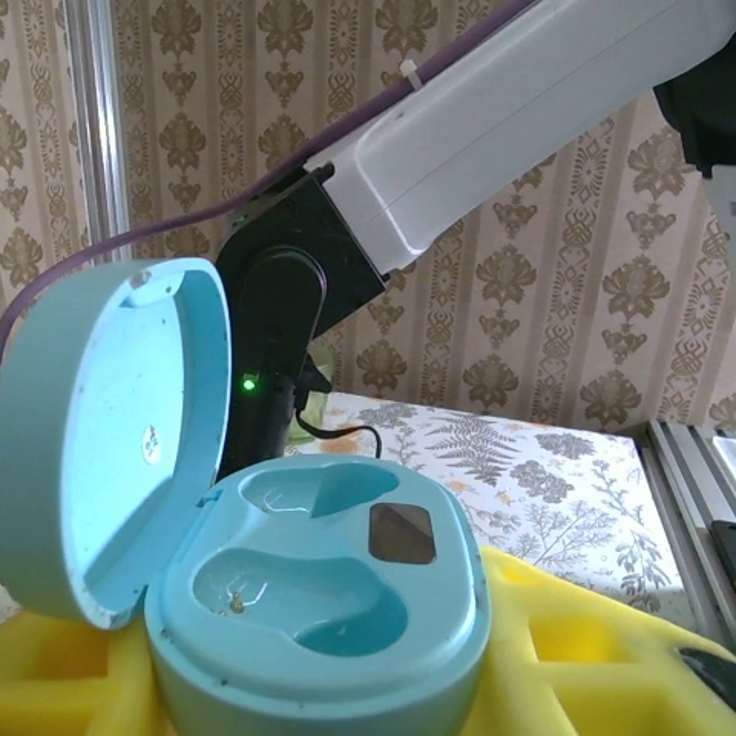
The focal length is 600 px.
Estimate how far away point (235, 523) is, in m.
0.080
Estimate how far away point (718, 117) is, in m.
0.279
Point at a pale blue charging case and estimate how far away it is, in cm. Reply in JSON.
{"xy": [289, 620], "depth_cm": 6.6}
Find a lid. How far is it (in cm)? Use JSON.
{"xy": [112, 399], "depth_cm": 7.4}
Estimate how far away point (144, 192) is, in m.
0.820
